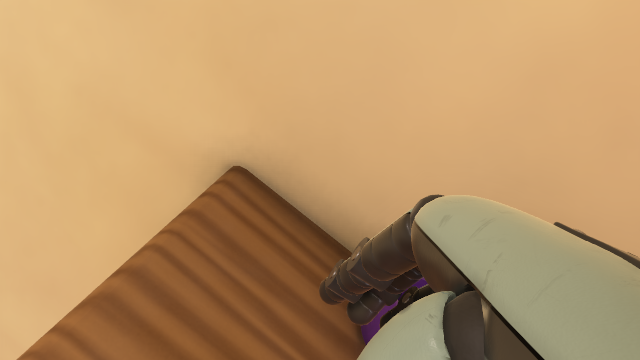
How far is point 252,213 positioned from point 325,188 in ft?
0.198

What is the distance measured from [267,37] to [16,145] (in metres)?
0.325

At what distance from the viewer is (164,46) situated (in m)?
0.346

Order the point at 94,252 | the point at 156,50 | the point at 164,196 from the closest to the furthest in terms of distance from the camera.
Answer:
the point at 156,50 → the point at 164,196 → the point at 94,252

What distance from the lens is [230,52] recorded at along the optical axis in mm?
329

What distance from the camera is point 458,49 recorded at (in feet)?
0.898

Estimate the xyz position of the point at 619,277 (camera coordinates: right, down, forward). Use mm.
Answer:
(46, 15, 69)

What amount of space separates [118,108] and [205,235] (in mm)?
163

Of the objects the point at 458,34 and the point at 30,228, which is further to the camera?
the point at 30,228

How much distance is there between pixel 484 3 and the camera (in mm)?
257

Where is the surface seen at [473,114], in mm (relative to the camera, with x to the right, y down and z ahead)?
(98, -42, 289)

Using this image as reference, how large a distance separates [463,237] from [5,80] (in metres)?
0.476

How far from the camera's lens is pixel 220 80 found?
34.3 centimetres

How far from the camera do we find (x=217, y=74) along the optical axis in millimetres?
342

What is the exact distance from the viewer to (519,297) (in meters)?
0.074

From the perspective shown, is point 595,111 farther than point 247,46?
No

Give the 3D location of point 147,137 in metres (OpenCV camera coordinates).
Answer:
(-0.152, -0.038, 0.398)

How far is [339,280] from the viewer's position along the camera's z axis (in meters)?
0.191

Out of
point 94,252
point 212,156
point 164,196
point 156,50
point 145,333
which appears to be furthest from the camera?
point 94,252

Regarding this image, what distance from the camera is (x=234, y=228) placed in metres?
0.328

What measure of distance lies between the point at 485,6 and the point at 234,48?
0.560 feet

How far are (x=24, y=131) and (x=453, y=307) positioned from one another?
1.616ft
